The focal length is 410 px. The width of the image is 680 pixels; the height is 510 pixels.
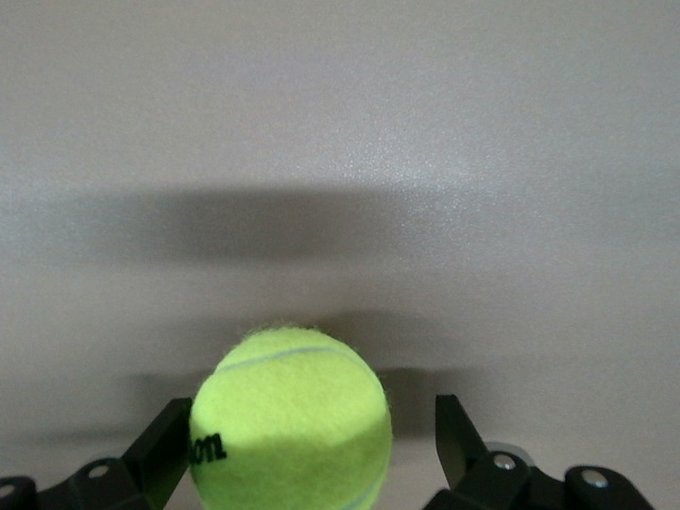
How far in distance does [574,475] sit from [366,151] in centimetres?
12.3

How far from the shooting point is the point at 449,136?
16.1cm

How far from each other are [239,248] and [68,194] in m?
0.072

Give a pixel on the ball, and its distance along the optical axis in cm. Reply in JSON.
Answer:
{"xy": [292, 425], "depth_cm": 11.5}

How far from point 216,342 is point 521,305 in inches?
5.00

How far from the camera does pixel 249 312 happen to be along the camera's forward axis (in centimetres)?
16.9

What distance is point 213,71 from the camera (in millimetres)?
158

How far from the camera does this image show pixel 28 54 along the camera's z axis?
0.158 m

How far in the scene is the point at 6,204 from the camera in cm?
16.4

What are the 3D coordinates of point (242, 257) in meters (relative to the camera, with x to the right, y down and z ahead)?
(-0.040, 0.000, 0.167)

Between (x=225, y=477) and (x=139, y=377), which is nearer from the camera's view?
(x=225, y=477)

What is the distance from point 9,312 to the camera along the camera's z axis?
16.9cm

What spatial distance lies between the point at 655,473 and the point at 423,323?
122 millimetres

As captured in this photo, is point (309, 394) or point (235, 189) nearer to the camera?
point (309, 394)

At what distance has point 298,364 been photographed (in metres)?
0.125

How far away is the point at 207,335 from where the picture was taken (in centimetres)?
17.0

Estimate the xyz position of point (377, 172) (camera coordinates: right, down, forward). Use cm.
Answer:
(1.4, -3.3, 16.3)
